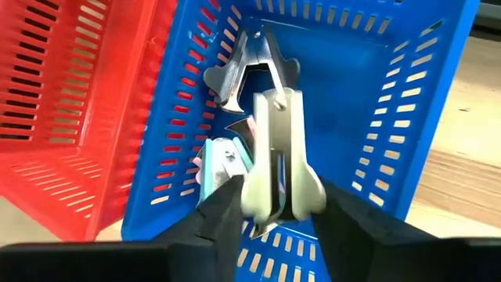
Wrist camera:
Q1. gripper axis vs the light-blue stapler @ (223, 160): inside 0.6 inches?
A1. no

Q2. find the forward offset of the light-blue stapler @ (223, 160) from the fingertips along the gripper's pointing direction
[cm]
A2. 2.6 centimetres

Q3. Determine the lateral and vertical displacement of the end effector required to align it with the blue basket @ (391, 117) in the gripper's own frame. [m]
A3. 0.055 metres to the right, 0.024 metres up

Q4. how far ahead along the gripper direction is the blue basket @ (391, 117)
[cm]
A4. 2.1 centimetres

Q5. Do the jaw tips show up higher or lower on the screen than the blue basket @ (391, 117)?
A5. lower

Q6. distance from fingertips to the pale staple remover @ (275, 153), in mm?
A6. 16 millimetres

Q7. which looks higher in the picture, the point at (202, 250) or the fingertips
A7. the fingertips

